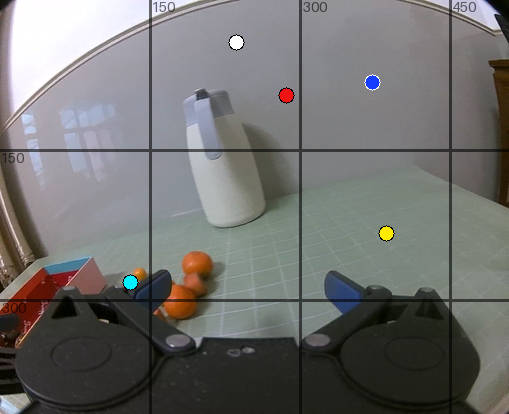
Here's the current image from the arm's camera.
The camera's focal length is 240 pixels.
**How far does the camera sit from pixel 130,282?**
approximately 353 mm

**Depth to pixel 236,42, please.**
approximately 451 mm

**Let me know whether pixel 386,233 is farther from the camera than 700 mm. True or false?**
false

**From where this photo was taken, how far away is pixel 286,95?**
approximately 497 mm

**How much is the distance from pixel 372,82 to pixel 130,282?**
approximately 696 mm

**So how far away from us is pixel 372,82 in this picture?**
approximately 477 mm

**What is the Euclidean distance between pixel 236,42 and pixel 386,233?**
approximately 516 mm

